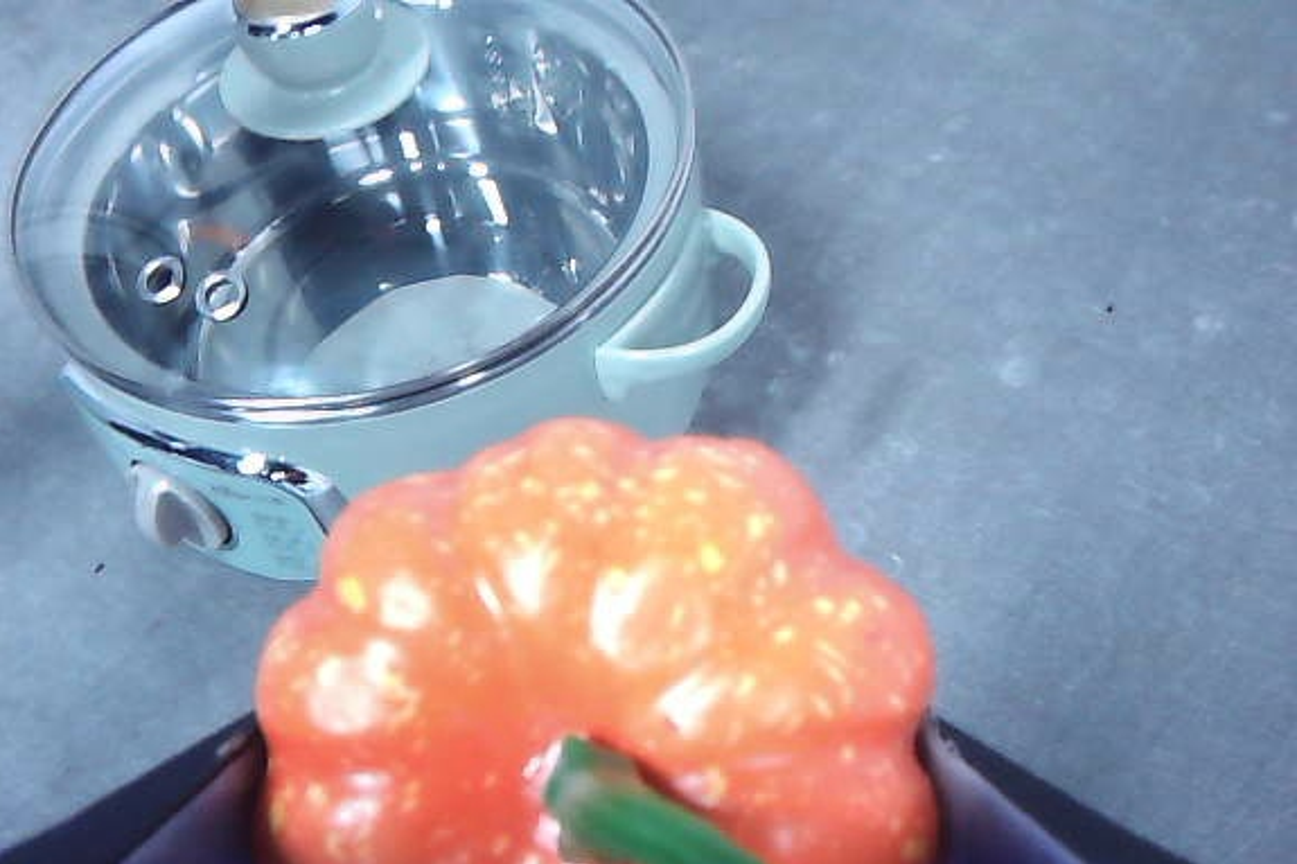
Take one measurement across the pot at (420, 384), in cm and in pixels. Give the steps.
Physical size ≈ 22.0 cm
Edges: (67, 357), (695, 111)
Size in the image = √((695 − 67)² + (357 − 111)²) = 674 px
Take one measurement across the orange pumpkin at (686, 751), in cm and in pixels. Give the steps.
Physical size ≈ 6.5 cm
Edges: (268, 744), (915, 756)
Size in the image = √((915 − 268)² + (756 − 744)²) = 647 px
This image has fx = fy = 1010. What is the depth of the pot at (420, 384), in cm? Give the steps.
Distance from the camera = focal length × physical size / size in the image = 1010 × 22.0 / 674 = 33.0 cm
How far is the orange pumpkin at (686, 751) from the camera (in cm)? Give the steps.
Distance from the camera = focal length × physical size / size in the image = 1010 × 6.5 / 647 = 10.1 cm
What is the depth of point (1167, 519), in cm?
41.0
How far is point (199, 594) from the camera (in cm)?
43.5
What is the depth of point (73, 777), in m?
0.397
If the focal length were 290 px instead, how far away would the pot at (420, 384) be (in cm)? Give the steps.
Distance from the camera = focal length × physical size / size in the image = 290 × 22.0 / 674 = 9.5 cm
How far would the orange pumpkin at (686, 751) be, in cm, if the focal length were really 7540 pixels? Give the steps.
Distance from the camera = focal length × physical size / size in the image = 7540 × 6.5 / 647 = 75.7 cm
